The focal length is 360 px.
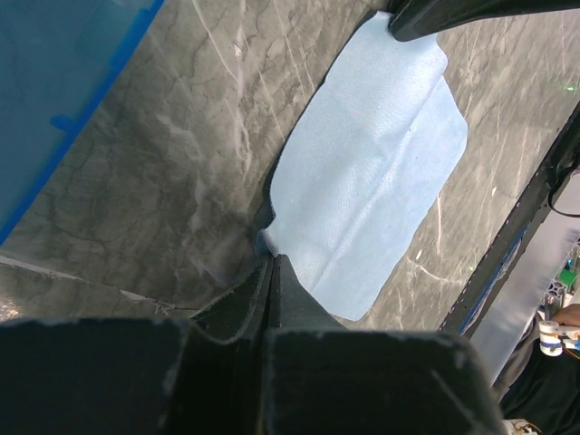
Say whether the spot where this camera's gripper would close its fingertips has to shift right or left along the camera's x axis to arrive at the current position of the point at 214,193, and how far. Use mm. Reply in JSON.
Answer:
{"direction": "left", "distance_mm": 20}

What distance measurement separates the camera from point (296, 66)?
12.5 centimetres

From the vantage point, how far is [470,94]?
0.210 meters

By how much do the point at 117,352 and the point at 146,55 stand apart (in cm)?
8.5

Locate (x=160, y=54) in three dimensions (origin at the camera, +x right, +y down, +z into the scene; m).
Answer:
(-0.035, -0.045, 0.095)

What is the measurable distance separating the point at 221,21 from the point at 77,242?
76mm

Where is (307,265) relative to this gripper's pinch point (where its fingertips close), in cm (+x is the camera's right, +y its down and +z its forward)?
(1.5, 0.4, 1.9)

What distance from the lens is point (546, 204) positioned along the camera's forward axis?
16.21 inches

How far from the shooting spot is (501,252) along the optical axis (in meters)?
0.378

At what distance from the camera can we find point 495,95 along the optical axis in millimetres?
232

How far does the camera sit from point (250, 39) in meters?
0.110

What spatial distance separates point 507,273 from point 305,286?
355mm

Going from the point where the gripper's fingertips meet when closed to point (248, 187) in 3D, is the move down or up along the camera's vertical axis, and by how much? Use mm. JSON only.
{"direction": "up", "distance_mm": 30}

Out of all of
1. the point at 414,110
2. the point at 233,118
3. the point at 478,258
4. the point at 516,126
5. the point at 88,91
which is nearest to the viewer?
the point at 88,91

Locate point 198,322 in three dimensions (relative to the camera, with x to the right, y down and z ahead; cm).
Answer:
(-2.0, 2.2, 7.8)

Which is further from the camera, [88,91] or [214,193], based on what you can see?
[214,193]

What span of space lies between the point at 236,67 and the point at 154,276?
2.92 inches

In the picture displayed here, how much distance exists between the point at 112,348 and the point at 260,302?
6.1 centimetres

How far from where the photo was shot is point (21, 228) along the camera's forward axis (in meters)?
0.090

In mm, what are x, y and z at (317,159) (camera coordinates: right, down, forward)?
(12, -25, 148)

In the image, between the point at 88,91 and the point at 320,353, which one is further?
the point at 88,91

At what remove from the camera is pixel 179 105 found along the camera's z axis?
10.4cm

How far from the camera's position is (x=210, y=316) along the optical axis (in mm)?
82

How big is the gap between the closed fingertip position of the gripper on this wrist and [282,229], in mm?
14

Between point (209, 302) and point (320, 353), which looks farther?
point (209, 302)

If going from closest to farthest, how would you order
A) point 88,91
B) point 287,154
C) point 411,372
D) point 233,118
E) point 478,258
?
1. point 411,372
2. point 88,91
3. point 233,118
4. point 287,154
5. point 478,258

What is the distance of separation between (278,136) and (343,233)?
68 mm
